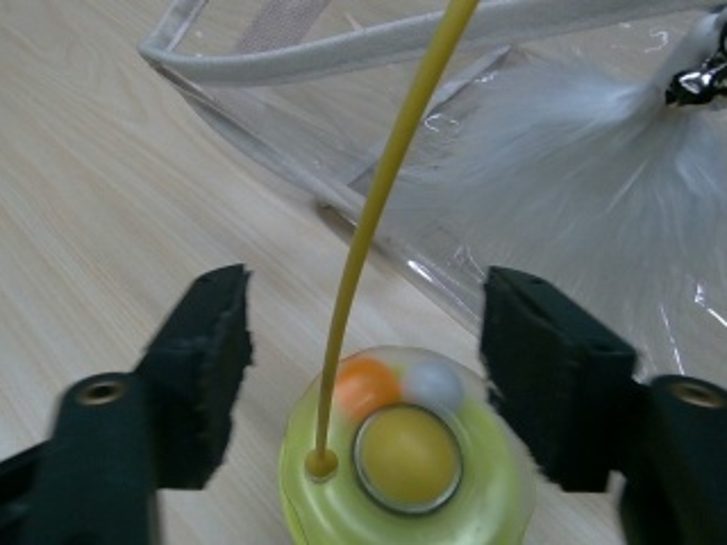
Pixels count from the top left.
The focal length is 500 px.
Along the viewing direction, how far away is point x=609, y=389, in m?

0.074 m.

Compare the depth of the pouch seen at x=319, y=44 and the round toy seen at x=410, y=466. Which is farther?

The round toy.

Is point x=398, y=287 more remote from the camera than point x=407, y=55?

Yes.

